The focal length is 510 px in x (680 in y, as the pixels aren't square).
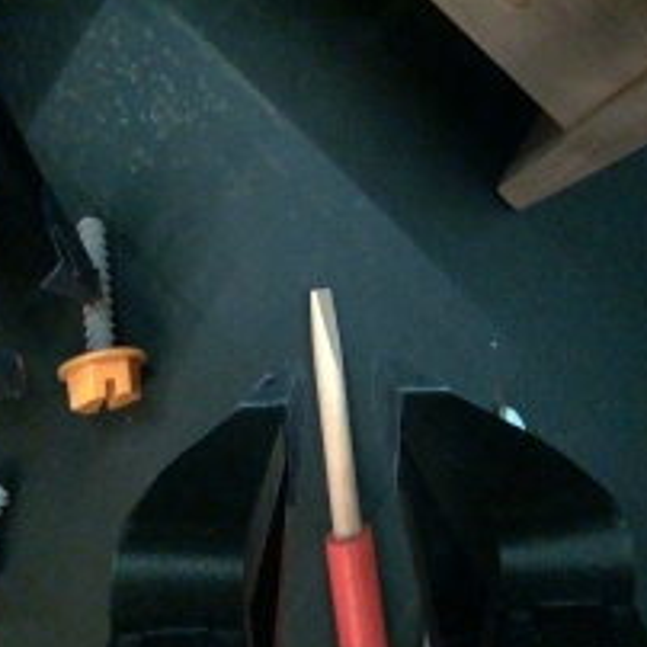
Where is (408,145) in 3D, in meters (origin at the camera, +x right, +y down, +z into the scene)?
(0.033, -0.053, 0.199)

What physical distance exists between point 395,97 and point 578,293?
9.2cm

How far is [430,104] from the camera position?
199 mm

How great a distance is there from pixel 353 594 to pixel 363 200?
11.1cm

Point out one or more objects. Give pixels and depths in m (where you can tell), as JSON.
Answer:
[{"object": "wooden block", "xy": [590, 11]}, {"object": "red-handled stick", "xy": [347, 539], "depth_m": 0.183}]

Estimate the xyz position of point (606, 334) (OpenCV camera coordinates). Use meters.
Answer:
(0.111, 0.003, 0.197)

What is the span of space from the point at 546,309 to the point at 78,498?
194mm

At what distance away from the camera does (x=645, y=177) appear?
0.651ft

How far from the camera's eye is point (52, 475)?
0.200 m

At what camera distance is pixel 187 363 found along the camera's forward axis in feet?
0.651

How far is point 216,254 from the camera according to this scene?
19.9 centimetres

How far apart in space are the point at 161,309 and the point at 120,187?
41 millimetres

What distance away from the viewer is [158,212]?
19.9 cm

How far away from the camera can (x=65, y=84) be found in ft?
0.658

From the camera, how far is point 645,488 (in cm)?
19.6
